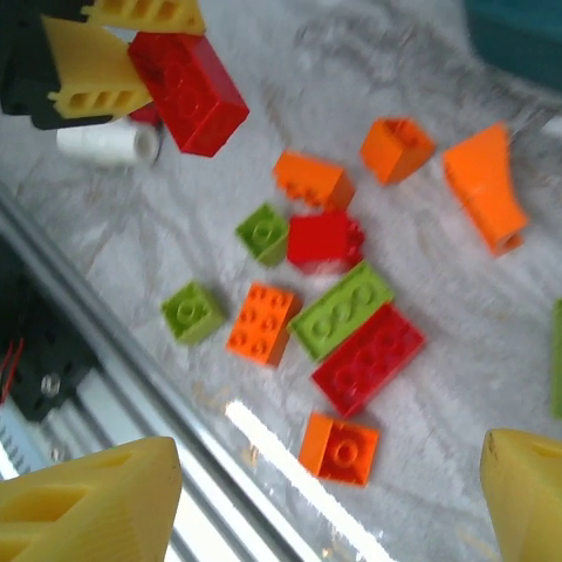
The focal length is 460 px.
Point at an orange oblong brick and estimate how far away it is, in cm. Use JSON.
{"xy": [259, 336], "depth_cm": 28.8}
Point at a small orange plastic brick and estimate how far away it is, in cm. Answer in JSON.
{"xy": [478, 164], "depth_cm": 26.1}
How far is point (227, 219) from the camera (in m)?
0.345
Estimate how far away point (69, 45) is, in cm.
18.8
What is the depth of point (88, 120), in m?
0.202
